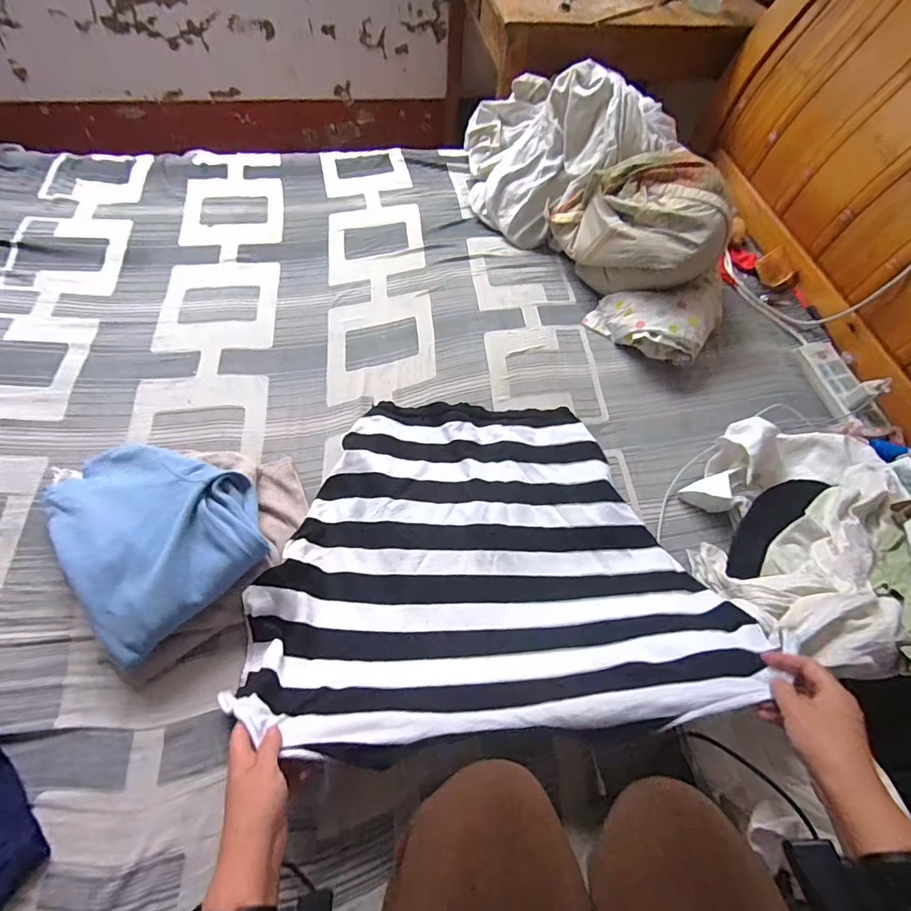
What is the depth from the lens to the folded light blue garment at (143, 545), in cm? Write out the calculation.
Opposite edges: (70, 588), (255, 486)
True size parallel to the image plane ≈ 28.7 cm
Apparent size = √((255 − 70)² + (588 − 486)²) = 211 px
Focal length ≈ 460 px
Depth = focal length × true size ÷ apparent size = 460 × 28.7 ÷ 211 = 62.6 cm
